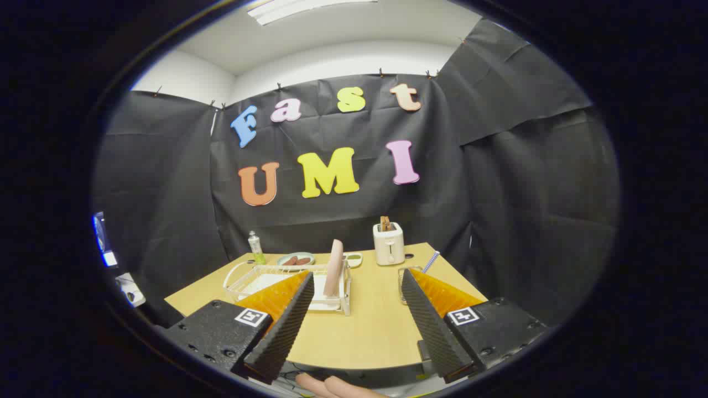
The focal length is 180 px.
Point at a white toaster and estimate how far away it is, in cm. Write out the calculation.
Position in the image: (388, 246)
Endpoints: (374, 245), (403, 241)
Size in pixels = sqrt((403 - 374)^2 + (245 - 241)^2) = 29 px
Physical size ≈ 11.9 cm
Distance = focal length * physical size / size in pixels = 180 * 11.9 / 29 = 73.9 cm
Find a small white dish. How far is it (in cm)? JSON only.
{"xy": [353, 258], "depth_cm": 82.0}
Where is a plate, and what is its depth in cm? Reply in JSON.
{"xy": [333, 267], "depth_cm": 43.9}
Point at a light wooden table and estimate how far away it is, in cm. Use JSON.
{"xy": [365, 331], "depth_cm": 31.6}
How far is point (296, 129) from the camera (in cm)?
102.0
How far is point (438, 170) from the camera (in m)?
1.03
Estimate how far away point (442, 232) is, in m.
1.04
